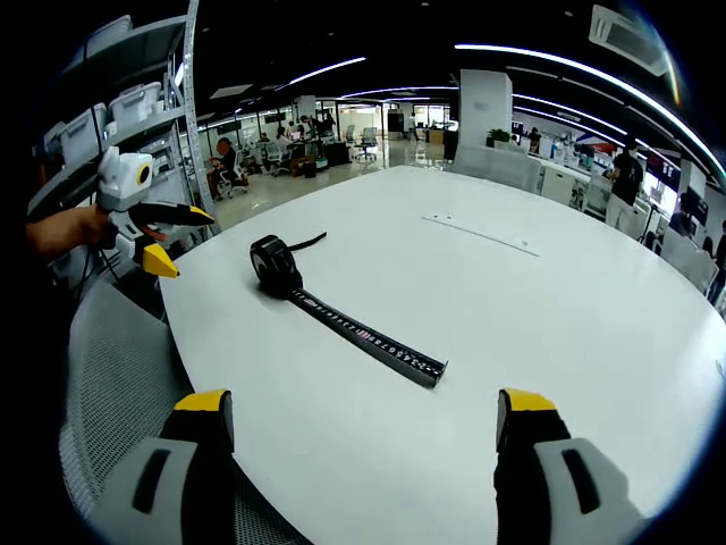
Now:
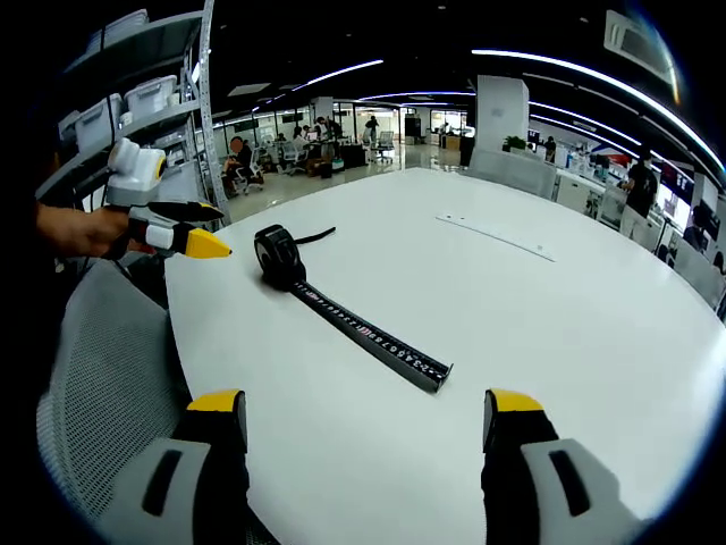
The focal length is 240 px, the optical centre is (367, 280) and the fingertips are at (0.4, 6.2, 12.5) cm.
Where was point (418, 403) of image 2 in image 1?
[415, 400]
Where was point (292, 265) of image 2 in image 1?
[288, 273]
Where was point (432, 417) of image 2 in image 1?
[430, 413]
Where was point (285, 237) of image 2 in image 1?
[281, 248]
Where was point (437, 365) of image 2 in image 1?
[433, 362]
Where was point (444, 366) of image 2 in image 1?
[439, 363]
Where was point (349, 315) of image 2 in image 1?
[348, 320]
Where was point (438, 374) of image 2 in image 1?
[435, 371]
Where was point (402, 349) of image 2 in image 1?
[400, 349]
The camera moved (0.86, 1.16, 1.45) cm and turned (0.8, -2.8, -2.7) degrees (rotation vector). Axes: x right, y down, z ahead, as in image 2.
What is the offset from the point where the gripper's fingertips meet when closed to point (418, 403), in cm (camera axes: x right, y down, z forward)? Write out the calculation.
Same point in image 1: (415, 400)
Lens distortion: too large to triangulate
Depth by eye ≈ 19.7 cm
Right of the camera ≈ 4.7 cm
Down from the camera ≈ 11.3 cm
From the fingertips = (right, down, depth) − fingertips = (4.7, 11.3, 19.7) − (0.4, 6.2, 12.5) = (4.3, 5.1, 7.2) cm
Between the fingers? no
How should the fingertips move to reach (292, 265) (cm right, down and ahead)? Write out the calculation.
Same point in image 1: (288, 273)
Lens distortion: small
With the camera's turn undone = (288, 273) rotated by (-0.8, 2.8, 2.7) degrees = (301, 273)
Disparity in x = 301 − 292 = 9 px, too small to triangulate
Depth by eye ≈ 32.8 cm
Right of the camera ≈ -10.6 cm
Down from the camera ≈ -2.2 cm
From the fingertips = (right, down, depth) − fingertips = (-10.6, -2.2, 32.8) − (0.4, 6.2, 12.5) = (-11.0, -8.4, 20.3) cm
Between the fingers? no
